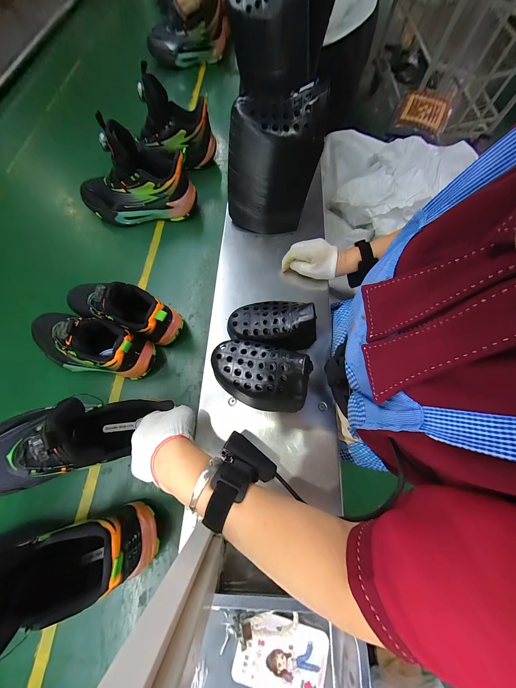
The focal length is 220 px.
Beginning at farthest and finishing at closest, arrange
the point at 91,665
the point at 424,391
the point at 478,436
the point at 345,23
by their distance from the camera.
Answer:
the point at 345,23
the point at 91,665
the point at 424,391
the point at 478,436

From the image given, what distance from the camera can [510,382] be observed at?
0.446 feet

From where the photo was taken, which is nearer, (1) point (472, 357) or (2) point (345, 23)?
(1) point (472, 357)

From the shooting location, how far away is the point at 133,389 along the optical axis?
1.409ft

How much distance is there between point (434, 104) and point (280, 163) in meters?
1.23

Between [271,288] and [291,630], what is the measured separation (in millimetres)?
514

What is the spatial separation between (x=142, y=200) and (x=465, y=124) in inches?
84.89

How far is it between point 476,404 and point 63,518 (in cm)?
55.7

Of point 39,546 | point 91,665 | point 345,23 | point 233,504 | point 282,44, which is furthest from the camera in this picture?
point 345,23

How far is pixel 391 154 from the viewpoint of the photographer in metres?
0.75

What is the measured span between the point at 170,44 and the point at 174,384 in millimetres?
1160

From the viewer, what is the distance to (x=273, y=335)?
35.6 centimetres

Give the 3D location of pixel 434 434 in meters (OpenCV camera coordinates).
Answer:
(0.124, 0.064, 0.157)

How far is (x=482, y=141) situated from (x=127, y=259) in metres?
2.24

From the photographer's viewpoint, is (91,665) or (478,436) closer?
(478,436)

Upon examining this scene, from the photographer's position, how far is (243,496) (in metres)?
0.22

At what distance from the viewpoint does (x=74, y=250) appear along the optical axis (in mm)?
644

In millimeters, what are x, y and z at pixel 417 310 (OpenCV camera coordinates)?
(141, -30, 197)

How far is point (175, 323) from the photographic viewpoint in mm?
423

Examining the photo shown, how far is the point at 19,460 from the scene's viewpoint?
0.27 meters

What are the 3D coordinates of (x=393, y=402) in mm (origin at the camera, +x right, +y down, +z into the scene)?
(119, 52, 196)

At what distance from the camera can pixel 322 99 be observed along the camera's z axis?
34.5cm

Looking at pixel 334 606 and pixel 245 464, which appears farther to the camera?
pixel 245 464
